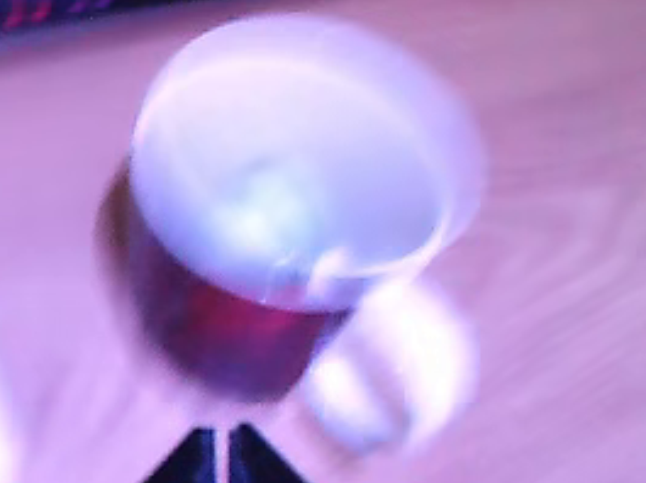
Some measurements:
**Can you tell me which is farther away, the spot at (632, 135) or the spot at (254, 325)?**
spot at (632, 135)

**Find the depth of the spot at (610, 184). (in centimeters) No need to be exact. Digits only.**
38

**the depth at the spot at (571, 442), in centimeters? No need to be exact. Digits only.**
32

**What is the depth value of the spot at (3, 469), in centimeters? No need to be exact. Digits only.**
27

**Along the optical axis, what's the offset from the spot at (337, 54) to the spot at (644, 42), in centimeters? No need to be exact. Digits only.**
13

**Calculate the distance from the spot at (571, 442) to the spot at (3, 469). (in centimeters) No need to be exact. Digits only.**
16

